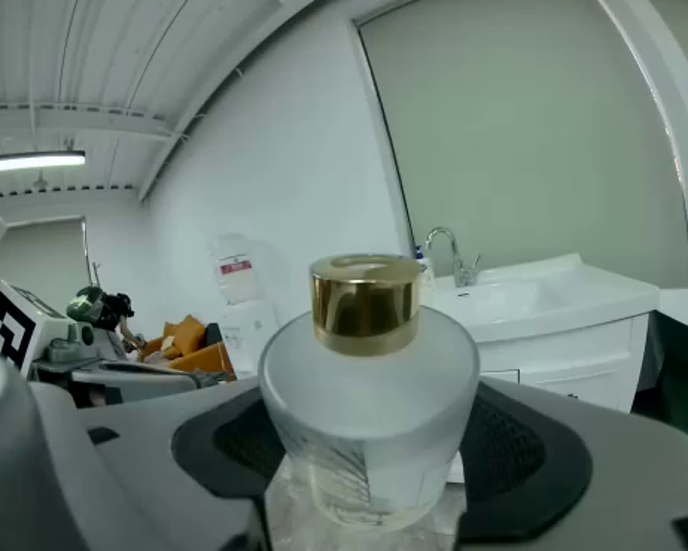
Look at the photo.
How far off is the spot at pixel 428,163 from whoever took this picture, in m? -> ~1.03m.
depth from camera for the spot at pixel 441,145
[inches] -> ~38in.
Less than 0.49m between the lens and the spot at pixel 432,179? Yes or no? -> No.
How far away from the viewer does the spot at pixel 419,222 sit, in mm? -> ~1108mm.
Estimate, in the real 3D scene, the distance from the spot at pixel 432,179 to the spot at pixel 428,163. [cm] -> ~9cm.
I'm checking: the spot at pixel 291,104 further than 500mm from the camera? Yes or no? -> Yes.
